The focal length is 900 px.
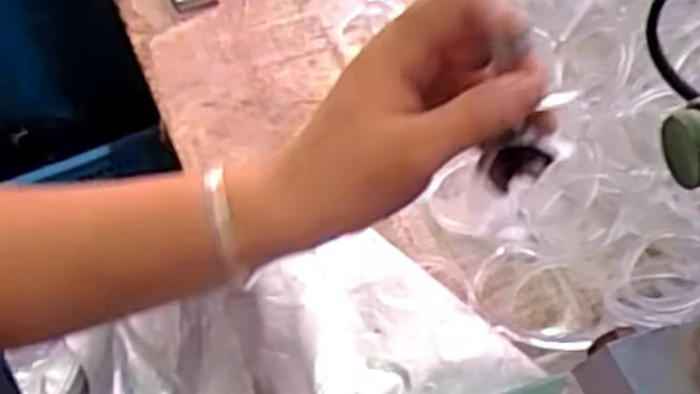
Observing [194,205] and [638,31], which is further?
[638,31]

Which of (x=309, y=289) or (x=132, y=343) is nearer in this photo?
(x=309, y=289)

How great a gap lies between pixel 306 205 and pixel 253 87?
0.799 feet

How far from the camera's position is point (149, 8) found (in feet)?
2.123

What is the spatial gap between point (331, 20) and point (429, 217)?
18.2 centimetres

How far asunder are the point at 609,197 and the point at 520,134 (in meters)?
0.143

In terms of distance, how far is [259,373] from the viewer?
0.464 m

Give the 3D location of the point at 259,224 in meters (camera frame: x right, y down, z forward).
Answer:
(-0.038, 0.012, 0.382)

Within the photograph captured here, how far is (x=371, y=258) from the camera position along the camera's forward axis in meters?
0.491

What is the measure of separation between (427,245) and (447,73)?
0.513ft

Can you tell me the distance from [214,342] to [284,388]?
7.8 centimetres

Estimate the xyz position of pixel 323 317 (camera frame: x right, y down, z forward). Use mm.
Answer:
(-14, 64, 473)

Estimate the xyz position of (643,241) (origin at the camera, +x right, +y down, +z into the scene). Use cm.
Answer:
(16.4, 2.5, 48.9)

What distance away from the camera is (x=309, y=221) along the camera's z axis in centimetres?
37.7

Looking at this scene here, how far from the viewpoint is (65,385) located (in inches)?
21.78

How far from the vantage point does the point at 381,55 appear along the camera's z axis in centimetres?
37.4

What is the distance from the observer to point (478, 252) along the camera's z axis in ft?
1.708

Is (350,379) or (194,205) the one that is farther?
(350,379)

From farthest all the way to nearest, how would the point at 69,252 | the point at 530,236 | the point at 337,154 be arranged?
the point at 530,236 → the point at 69,252 → the point at 337,154

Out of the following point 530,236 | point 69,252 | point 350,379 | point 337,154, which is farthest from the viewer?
point 530,236

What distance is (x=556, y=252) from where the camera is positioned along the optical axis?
0.506 m

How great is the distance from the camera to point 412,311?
473 millimetres

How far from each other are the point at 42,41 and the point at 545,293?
114.7cm
